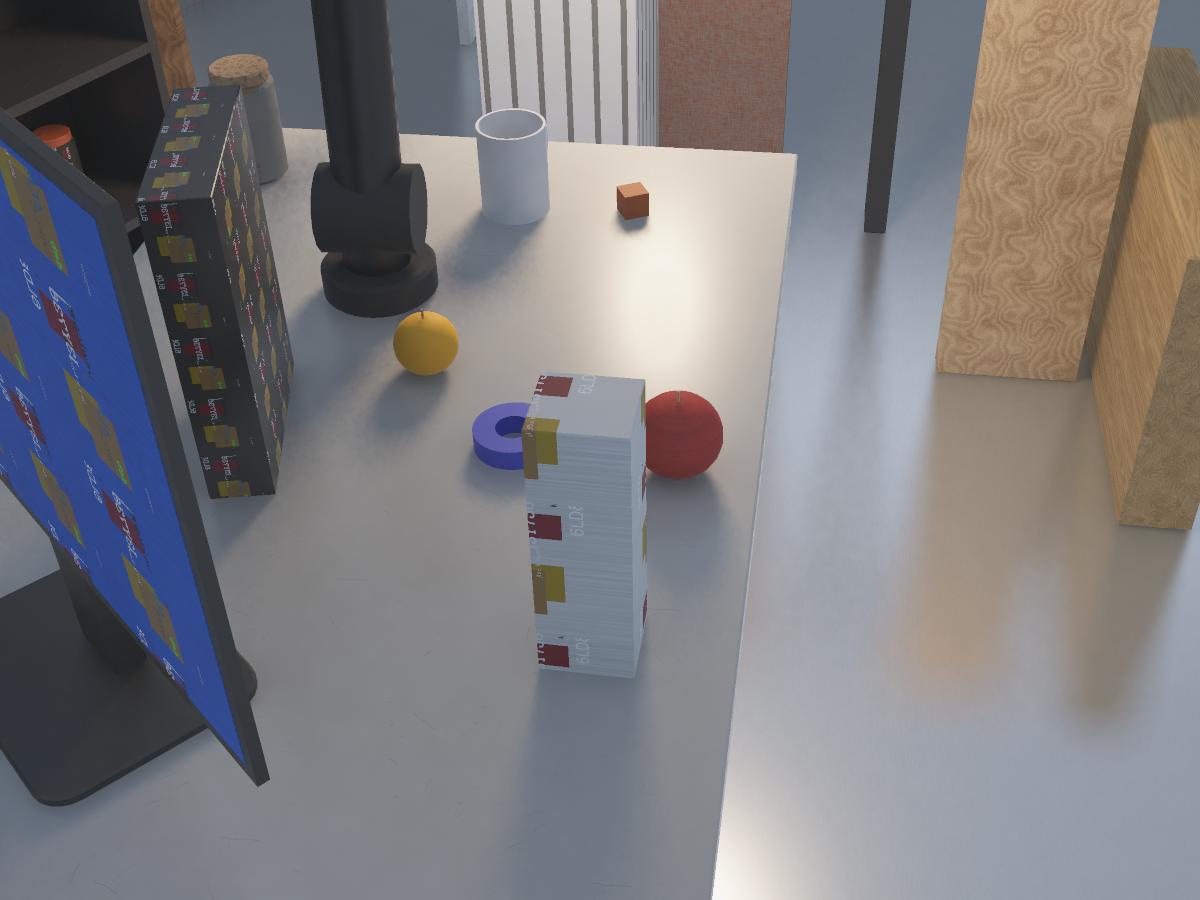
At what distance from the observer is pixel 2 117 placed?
2.109 ft

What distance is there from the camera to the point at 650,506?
3.936ft

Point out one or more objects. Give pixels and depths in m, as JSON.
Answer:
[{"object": "cube", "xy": [632, 200], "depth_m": 1.560}]

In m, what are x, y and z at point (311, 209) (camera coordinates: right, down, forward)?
(-0.275, -0.229, 1.378)

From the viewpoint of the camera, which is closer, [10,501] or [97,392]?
[97,392]

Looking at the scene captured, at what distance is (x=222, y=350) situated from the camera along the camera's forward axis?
1129 millimetres

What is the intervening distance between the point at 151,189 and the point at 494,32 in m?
1.725

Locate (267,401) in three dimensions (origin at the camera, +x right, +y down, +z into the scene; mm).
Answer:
(-280, -41, 1216)

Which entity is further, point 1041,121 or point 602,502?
point 1041,121

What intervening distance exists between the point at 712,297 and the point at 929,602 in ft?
3.761

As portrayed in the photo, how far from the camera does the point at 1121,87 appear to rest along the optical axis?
2.507 m

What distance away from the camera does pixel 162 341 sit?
1.410 m

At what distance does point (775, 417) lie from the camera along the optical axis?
9.292 feet

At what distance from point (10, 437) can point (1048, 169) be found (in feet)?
7.001

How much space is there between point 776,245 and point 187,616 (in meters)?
0.916

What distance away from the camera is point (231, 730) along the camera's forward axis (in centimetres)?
79.1

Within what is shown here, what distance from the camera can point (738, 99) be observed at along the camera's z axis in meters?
3.020

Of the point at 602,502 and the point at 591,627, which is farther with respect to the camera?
the point at 591,627
